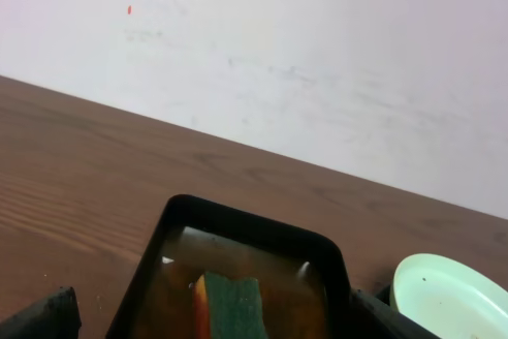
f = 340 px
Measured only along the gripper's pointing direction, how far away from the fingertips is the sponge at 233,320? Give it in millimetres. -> 114 mm
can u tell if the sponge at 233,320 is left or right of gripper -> right
